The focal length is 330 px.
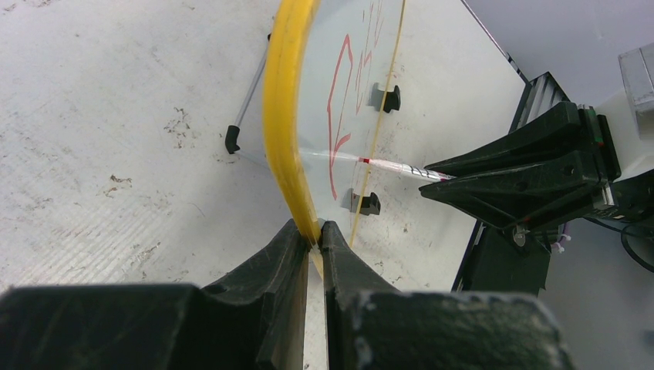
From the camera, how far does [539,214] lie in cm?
26.7

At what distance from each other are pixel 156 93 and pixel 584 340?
0.691 meters

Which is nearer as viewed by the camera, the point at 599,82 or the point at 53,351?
the point at 53,351

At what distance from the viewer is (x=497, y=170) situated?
0.903 ft

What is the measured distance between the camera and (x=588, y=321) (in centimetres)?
54.6

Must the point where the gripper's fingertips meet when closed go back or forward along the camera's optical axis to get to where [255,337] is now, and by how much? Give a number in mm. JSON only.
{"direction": "back", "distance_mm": 98}

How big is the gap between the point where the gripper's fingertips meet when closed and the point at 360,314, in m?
0.118

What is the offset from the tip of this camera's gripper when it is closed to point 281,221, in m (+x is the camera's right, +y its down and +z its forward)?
(-0.036, 0.014, 0.168)

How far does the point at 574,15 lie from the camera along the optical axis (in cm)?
57.6

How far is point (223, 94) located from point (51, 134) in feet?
0.450

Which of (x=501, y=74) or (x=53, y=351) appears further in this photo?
(x=501, y=74)

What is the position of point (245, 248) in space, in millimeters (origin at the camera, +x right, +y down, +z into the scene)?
(-70, 53, 295)

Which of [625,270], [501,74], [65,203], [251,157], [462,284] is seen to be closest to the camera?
[65,203]

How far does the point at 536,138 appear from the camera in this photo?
0.810 ft

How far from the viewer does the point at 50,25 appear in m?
0.257

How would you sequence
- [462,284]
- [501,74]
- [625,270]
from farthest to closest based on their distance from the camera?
[625,270] → [501,74] → [462,284]

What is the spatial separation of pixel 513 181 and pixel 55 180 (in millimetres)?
336

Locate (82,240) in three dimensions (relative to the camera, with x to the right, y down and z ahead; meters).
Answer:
(-0.175, 0.037, 0.238)

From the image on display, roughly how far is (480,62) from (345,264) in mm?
588

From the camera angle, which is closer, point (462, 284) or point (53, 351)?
point (53, 351)

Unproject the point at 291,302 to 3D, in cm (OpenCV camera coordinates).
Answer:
(-0.9, 2.9, 8.7)

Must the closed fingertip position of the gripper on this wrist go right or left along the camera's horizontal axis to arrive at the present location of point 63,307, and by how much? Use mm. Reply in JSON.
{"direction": "left", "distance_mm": 21}

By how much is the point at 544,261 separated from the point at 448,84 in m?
0.315

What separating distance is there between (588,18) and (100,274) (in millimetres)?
785

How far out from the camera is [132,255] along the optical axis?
251 mm

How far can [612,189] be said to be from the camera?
216 millimetres

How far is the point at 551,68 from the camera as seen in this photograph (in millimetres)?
655
